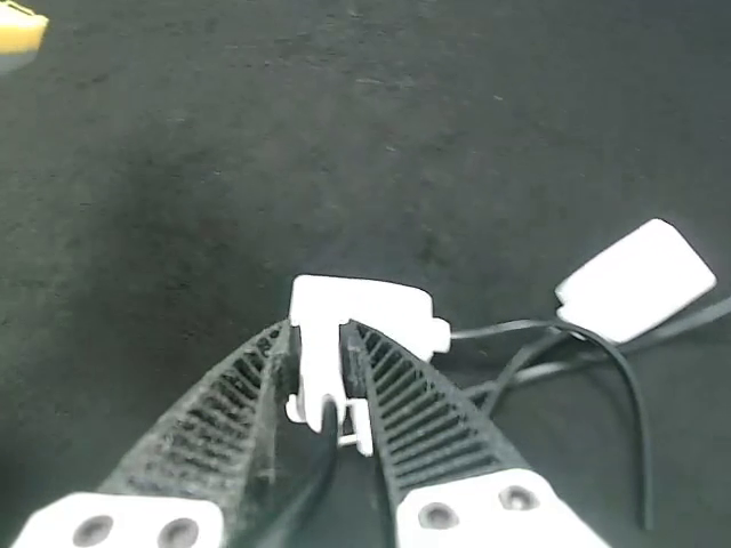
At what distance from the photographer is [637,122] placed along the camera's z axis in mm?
246

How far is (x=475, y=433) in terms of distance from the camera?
0.299ft

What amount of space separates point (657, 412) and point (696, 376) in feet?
0.078

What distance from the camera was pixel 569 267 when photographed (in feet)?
0.720

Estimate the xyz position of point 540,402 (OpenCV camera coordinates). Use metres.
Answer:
(0.070, 0.053, 0.201)

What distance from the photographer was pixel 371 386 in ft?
0.354

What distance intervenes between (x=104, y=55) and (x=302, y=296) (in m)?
0.148

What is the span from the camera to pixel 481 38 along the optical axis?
25.4cm

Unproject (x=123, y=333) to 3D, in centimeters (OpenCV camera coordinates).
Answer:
(-8.8, 2.6, 19.6)

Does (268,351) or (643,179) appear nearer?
(268,351)

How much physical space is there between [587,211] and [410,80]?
0.100 metres

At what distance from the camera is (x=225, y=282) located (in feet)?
0.674

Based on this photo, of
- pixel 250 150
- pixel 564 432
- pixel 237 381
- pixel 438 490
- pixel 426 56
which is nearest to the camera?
pixel 438 490

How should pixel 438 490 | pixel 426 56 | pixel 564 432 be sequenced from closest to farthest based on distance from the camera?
pixel 438 490, pixel 564 432, pixel 426 56

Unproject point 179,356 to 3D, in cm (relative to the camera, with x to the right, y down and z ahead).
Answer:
(-6.7, 3.4, 19.5)

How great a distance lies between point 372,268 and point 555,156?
10.0 cm

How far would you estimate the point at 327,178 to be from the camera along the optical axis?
0.223 m

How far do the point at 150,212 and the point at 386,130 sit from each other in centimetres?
10.7

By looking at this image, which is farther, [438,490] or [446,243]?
[446,243]

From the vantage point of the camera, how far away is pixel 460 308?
210 millimetres

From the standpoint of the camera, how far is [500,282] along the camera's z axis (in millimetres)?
215

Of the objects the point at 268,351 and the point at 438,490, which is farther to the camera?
the point at 268,351

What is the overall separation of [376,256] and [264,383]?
11.5cm
